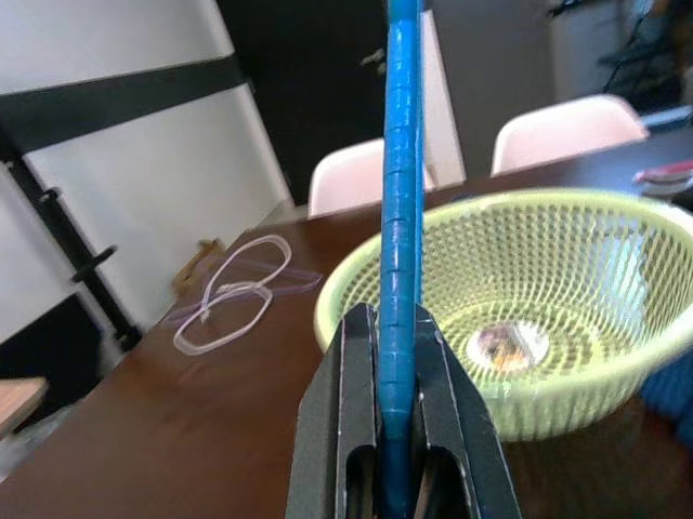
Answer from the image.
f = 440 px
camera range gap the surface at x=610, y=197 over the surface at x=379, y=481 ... 32.6 cm
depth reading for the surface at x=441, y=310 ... 45.8 cm
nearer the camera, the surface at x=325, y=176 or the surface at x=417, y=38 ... The surface at x=417, y=38
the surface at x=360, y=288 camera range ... 42.6 cm
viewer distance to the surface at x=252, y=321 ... 62.3 cm
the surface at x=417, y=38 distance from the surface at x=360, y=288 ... 33.5 cm
